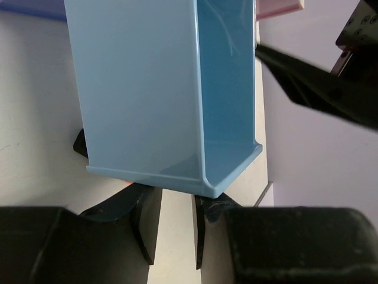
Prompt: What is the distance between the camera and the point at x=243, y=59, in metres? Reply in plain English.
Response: The distance between the camera and the point at x=243, y=59 comes out to 0.153 m.

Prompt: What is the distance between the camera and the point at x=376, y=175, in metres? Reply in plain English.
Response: The distance between the camera and the point at x=376, y=175 comes out to 0.660 m.

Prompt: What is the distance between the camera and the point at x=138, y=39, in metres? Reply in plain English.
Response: The distance between the camera and the point at x=138, y=39 comes out to 0.091 m.

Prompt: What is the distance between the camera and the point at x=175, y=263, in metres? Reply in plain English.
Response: The distance between the camera and the point at x=175, y=263 comes out to 0.335 m.

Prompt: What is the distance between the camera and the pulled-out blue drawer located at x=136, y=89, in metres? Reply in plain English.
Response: The distance between the camera and the pulled-out blue drawer located at x=136, y=89 comes out to 0.097 m.

